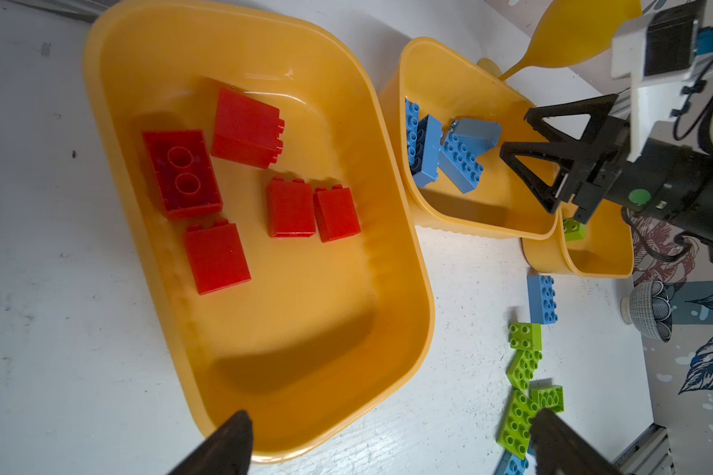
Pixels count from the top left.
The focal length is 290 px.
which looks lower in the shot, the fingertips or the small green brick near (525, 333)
The fingertips
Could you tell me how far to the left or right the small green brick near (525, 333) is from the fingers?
17.3 centimetres to the right
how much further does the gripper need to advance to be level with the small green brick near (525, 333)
Approx. 22.8 centimetres
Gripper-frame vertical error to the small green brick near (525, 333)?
16.1 centimetres down
